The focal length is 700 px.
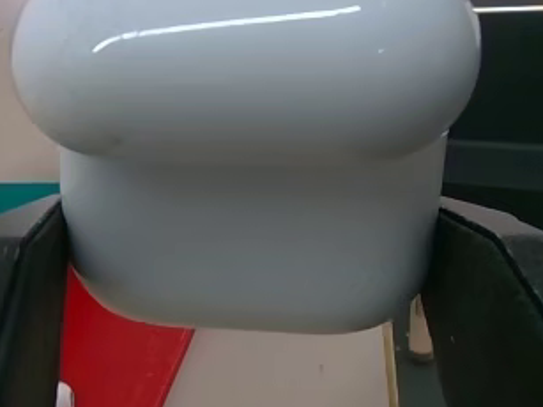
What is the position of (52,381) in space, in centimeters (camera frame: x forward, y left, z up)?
(8.4, 2.7, -2.2)

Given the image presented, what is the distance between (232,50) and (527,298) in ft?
0.127

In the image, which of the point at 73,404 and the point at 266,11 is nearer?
the point at 266,11

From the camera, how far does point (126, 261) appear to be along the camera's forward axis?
92 mm

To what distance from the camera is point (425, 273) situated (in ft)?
0.318

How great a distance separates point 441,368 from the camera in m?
0.093

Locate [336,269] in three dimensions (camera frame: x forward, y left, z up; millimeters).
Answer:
(92, -8, -8)

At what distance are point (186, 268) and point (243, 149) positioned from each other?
22 millimetres

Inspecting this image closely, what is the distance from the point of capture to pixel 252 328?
0.319 feet

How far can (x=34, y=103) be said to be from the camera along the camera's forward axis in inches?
3.01

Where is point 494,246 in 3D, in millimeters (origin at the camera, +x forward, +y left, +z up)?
(83, -25, -5)

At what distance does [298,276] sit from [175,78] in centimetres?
3.2

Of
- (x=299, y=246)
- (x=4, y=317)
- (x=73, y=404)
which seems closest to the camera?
(x=4, y=317)

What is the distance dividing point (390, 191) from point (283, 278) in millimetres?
18

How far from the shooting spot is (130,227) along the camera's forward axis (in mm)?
90

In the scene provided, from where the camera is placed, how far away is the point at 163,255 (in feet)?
0.302

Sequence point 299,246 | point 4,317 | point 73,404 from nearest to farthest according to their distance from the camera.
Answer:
point 4,317 → point 299,246 → point 73,404

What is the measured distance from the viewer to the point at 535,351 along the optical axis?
0.231 feet

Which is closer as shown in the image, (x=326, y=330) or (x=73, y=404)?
(x=326, y=330)

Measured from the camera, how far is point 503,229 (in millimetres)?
87
